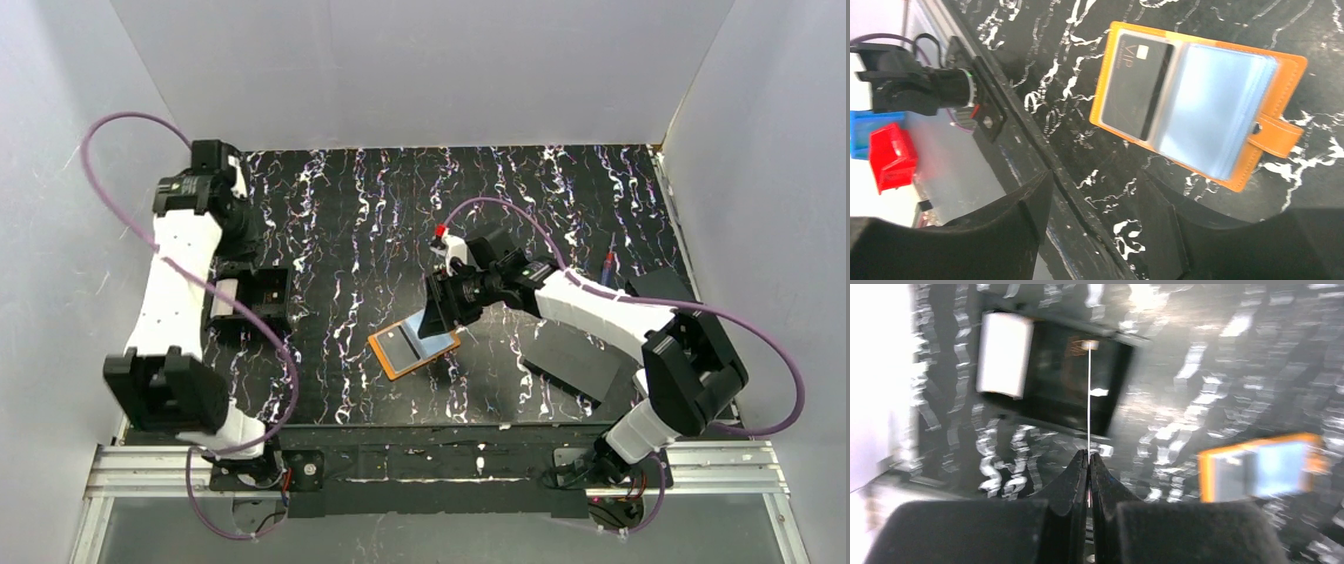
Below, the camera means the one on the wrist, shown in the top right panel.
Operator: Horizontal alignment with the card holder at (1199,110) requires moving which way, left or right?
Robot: Right
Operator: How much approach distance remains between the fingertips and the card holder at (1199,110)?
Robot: 6 cm
